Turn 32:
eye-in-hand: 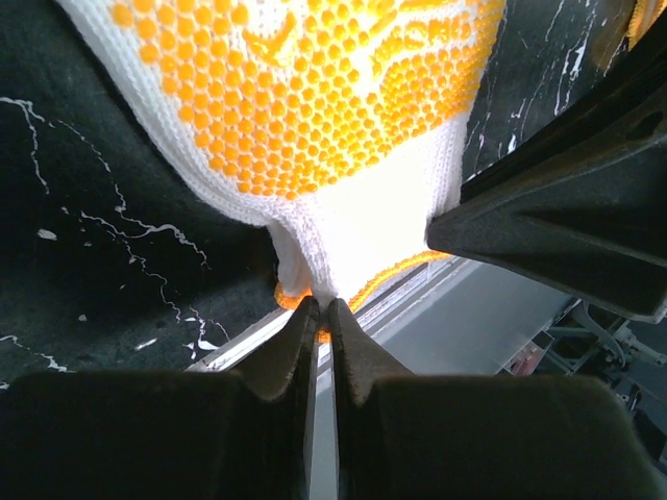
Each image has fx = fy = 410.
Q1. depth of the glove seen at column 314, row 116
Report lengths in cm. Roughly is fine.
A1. 10 centimetres

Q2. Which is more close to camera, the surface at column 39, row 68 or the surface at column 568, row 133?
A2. the surface at column 39, row 68

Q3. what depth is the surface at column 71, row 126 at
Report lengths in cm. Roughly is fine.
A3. 9 centimetres

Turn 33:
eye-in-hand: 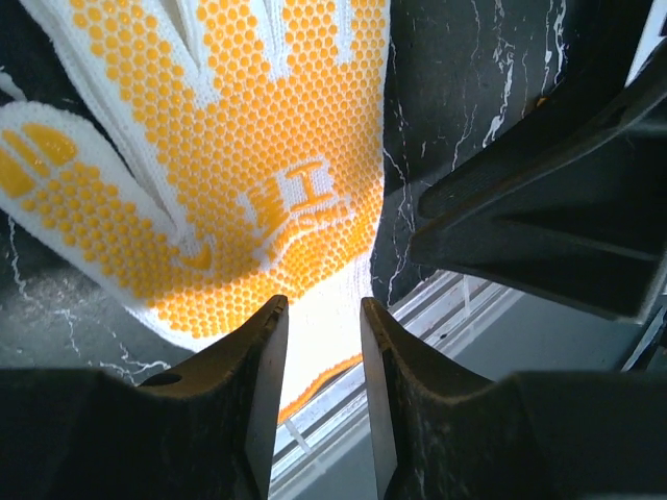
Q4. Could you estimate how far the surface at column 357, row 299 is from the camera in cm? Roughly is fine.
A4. 21 centimetres

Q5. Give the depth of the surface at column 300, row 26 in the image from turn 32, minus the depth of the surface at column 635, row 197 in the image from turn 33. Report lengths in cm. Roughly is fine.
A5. -4 centimetres

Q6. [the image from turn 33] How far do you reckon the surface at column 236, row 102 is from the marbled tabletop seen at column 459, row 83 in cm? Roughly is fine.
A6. 14 centimetres

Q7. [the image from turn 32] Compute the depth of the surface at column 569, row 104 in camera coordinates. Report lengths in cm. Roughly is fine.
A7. 25 centimetres

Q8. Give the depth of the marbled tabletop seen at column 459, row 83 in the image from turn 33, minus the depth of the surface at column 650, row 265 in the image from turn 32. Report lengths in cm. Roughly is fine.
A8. 8 centimetres

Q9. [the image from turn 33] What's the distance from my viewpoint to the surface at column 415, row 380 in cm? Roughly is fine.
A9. 7 centimetres

